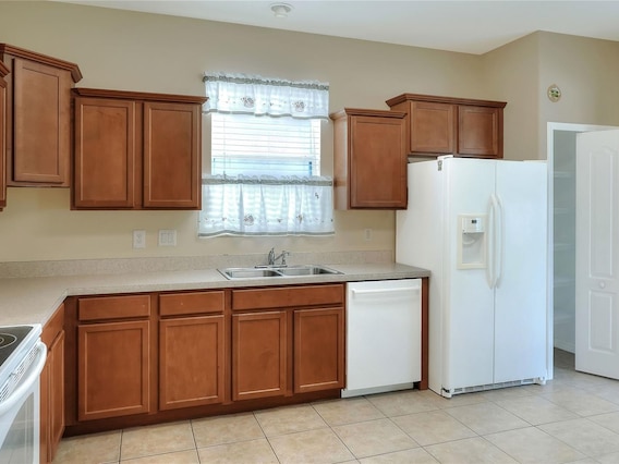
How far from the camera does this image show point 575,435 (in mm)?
2944

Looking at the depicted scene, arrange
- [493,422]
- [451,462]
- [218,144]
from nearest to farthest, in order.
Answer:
1. [451,462]
2. [493,422]
3. [218,144]

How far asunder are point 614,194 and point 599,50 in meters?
1.25

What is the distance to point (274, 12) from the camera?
3.53 meters

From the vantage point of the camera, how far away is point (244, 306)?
3211 millimetres

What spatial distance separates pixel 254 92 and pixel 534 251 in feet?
7.82

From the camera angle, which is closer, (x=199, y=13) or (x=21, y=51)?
(x=21, y=51)

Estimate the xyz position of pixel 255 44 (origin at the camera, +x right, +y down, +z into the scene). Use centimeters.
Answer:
(-41, -141, 381)

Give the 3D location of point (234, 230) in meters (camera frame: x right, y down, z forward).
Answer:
(-0.55, -0.01, 3.74)

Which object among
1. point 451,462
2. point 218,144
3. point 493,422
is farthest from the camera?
point 218,144

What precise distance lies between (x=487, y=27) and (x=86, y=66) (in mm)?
2947

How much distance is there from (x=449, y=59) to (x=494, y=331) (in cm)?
236

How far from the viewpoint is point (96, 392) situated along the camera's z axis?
292 centimetres

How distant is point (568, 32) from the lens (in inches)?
157

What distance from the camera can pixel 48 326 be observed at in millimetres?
2352

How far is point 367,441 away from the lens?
288 cm

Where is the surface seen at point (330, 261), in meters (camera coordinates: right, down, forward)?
(0.17, 0.24, 4.01)

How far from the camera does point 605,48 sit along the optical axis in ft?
13.6

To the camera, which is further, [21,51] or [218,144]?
[218,144]

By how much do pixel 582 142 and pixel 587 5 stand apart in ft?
3.32

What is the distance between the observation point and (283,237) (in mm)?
3906

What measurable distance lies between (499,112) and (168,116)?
2687 millimetres

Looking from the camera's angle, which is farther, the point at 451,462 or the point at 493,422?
the point at 493,422
